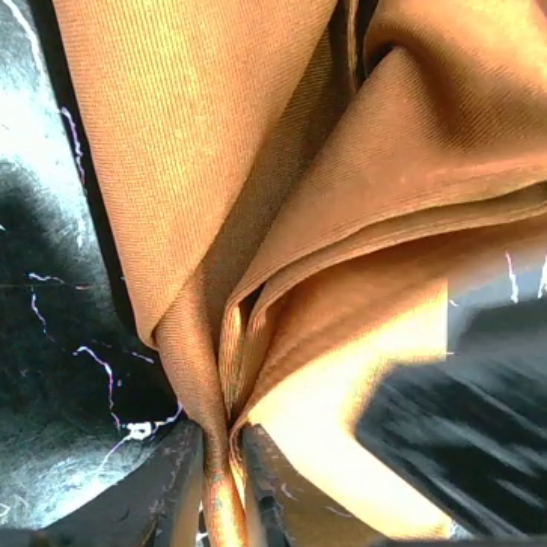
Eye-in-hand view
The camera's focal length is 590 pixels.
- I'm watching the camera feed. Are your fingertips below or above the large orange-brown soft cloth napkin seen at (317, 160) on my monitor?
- The fingertips appear below the large orange-brown soft cloth napkin seen at (317, 160) in the image.
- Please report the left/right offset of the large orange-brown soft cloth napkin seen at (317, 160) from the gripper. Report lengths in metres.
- That's 0.02 m to the right.
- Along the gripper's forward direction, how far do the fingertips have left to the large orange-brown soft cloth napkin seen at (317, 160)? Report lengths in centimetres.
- Around 3 cm forward.
